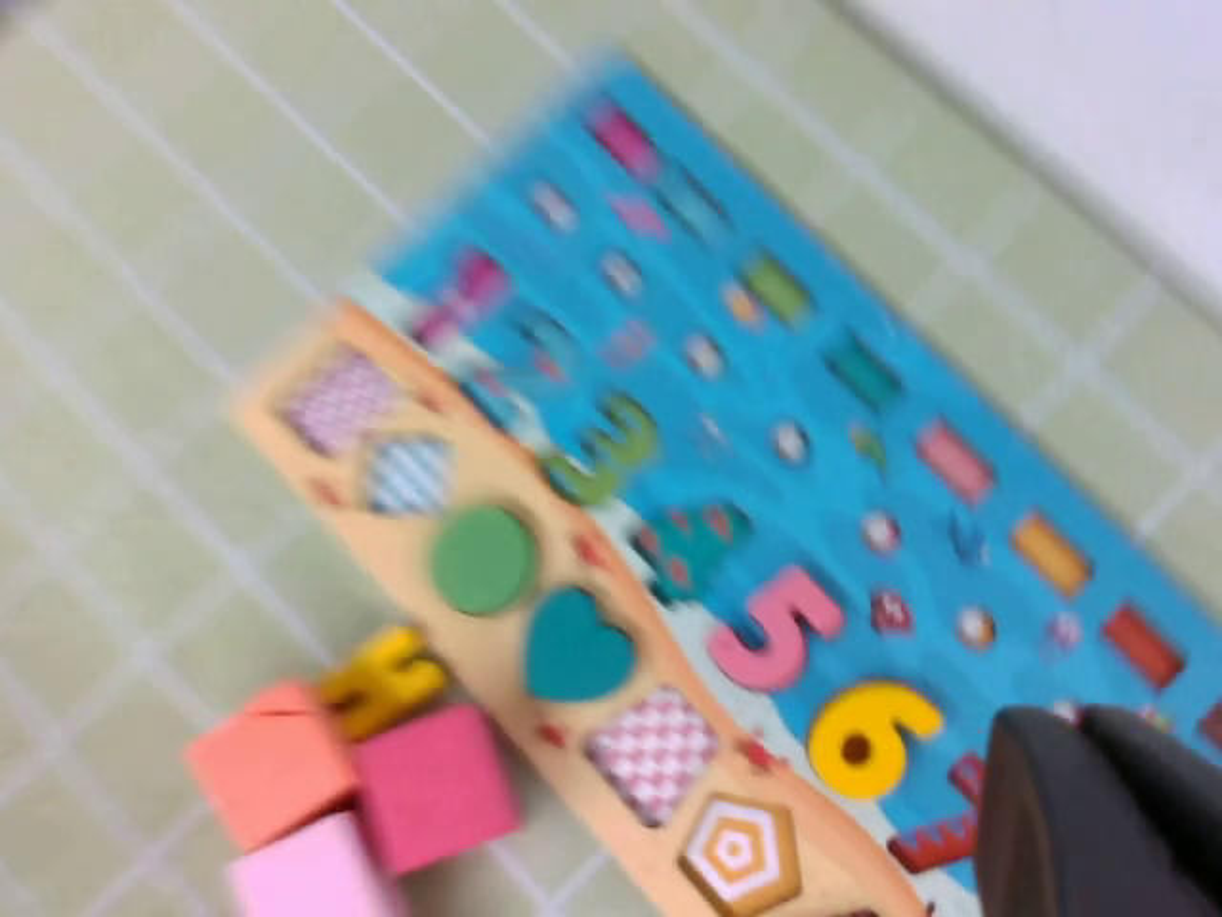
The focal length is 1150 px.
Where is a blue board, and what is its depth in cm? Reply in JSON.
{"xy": [617, 262], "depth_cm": 39.6}
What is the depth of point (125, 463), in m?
0.387
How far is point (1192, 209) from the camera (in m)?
0.369
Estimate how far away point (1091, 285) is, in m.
0.383
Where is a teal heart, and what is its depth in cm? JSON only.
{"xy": [579, 658], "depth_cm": 36.4}
